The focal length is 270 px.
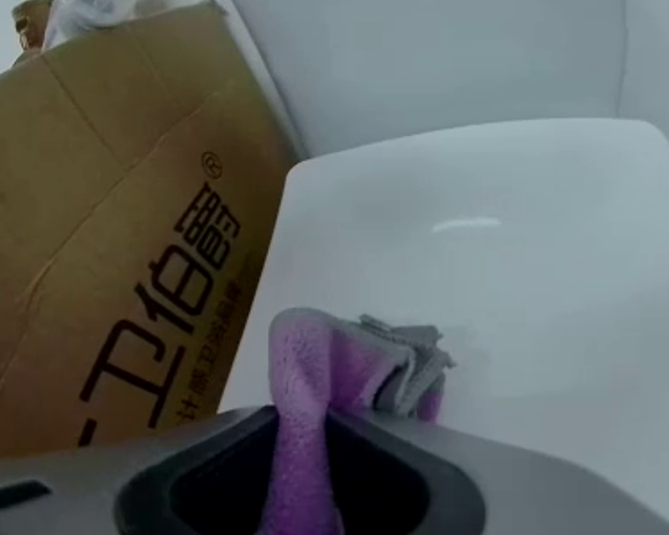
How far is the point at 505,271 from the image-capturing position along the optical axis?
0.141m

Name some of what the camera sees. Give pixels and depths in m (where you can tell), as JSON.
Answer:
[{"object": "white toilet lid", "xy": [567, 305]}, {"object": "cardboard box", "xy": [83, 233], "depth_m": 0.152}]

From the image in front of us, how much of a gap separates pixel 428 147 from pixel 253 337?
0.199 meters

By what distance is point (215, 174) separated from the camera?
0.974 feet

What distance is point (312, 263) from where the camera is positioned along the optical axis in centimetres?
18.8

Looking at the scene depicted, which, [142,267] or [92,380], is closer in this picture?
[92,380]

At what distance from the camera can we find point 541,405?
0.101m

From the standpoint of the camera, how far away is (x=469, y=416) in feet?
0.361

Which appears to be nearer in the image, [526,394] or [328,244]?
[526,394]

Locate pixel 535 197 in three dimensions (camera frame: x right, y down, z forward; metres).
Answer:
(0.132, -0.046, 0.157)

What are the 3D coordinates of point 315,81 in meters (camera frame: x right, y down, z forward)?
(-0.014, -0.176, 0.227)

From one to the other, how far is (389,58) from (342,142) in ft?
0.312

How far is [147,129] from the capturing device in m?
0.207

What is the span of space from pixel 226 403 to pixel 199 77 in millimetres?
364

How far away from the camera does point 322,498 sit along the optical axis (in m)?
0.082

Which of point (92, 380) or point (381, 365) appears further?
point (92, 380)

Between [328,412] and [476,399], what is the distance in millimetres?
71

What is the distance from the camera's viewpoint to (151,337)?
0.199 meters
